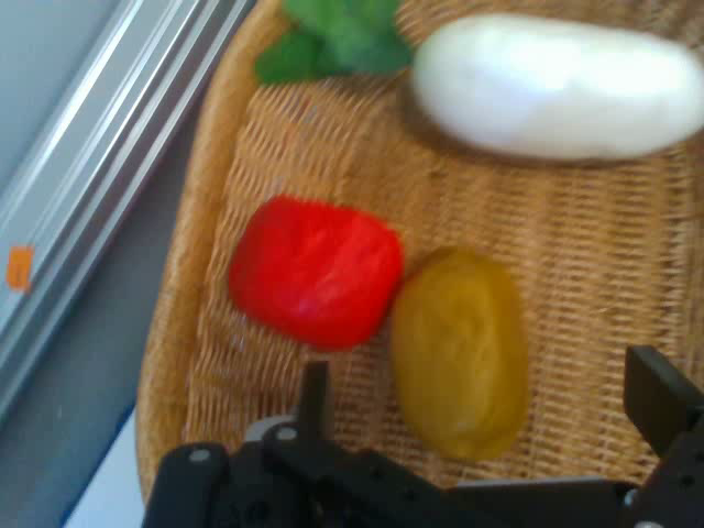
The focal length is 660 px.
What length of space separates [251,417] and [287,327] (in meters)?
0.06

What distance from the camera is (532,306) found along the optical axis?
0.30 meters

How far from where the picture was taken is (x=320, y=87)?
334 mm

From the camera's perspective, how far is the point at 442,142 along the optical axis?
32.2 cm

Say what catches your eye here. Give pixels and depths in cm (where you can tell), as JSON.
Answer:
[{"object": "white radish", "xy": [556, 85]}, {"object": "red pepper", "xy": [317, 271], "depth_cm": 27.5}, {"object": "yellow-brown potato", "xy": [460, 350], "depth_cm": 25.7}]

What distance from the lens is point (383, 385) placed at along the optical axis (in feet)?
1.01

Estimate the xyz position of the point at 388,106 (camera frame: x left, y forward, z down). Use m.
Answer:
(-0.018, 0.332, -0.078)

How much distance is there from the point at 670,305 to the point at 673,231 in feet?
0.11

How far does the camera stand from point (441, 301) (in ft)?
0.87

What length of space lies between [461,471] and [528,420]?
0.121 feet

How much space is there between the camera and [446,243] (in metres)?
0.31

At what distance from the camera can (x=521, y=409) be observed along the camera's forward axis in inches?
10.59

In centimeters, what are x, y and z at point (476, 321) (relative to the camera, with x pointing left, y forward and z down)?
(-4.8, 25.9, 2.3)

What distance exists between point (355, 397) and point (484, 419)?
7.4cm

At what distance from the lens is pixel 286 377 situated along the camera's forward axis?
315 millimetres
